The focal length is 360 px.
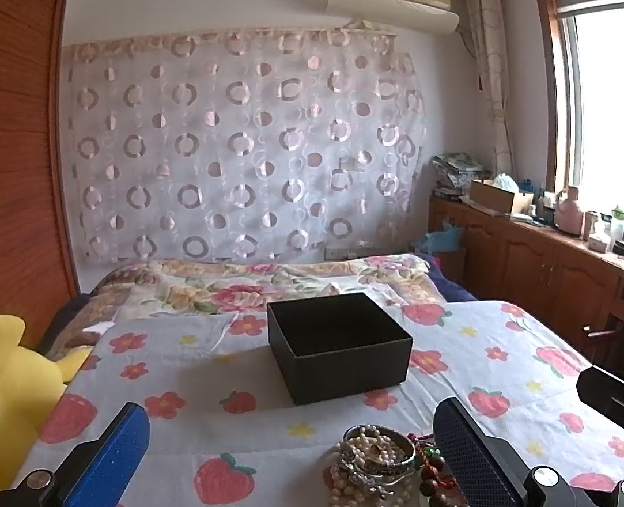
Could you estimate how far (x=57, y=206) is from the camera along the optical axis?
104.9cm

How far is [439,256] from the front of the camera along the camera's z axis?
1.957 meters

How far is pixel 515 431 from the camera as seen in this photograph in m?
0.275

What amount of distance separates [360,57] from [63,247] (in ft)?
6.510

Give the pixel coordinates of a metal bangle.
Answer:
(377, 454)

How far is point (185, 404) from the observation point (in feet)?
1.039

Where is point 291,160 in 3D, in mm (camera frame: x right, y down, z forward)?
(-122, -578, 2144)

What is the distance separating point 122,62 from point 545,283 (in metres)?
2.600

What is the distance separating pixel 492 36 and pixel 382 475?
252.5 cm

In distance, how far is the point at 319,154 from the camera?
2.167 m

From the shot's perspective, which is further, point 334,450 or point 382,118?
point 382,118

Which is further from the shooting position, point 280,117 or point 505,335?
point 280,117

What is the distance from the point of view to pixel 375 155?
2.219m

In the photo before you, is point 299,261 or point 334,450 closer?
point 334,450

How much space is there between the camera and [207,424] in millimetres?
290

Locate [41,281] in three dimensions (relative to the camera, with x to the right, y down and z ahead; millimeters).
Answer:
(-885, 59, 915)

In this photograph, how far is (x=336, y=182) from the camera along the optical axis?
7.333ft

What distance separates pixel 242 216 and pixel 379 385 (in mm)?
1931
